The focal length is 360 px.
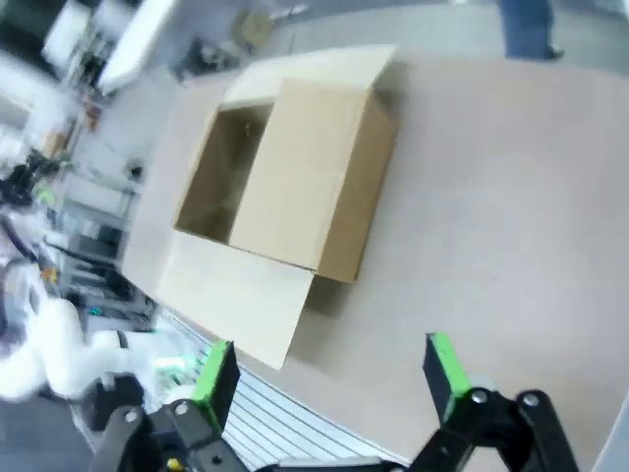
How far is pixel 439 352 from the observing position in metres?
0.118

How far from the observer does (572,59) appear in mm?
1075

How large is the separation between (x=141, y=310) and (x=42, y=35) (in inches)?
191.38

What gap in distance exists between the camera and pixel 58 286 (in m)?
1.715

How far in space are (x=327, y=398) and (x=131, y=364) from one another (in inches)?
22.49

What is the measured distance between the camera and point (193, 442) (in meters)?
0.081

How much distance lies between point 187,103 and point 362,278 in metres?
0.749

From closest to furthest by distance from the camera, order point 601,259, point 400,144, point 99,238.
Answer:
point 601,259, point 400,144, point 99,238

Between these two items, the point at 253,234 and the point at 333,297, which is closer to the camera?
the point at 253,234

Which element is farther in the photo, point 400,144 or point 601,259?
point 400,144

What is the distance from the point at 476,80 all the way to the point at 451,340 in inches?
14.77

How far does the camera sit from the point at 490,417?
86 mm

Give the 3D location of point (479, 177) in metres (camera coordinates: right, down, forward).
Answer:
(0.217, -0.086, 0.434)

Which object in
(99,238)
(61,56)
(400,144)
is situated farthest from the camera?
(61,56)

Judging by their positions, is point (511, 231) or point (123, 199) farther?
point (123, 199)

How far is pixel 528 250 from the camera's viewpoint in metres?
0.379

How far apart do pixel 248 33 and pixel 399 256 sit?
2.286 metres

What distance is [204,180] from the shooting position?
663 mm

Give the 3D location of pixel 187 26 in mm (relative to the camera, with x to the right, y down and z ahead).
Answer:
(-1173, -1987, 2714)

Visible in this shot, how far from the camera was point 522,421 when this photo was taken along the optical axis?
0.264ft

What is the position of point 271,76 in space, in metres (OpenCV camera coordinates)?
(-0.080, -0.306, 0.605)

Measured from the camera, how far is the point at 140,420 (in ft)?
0.275

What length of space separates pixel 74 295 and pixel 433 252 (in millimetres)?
2168
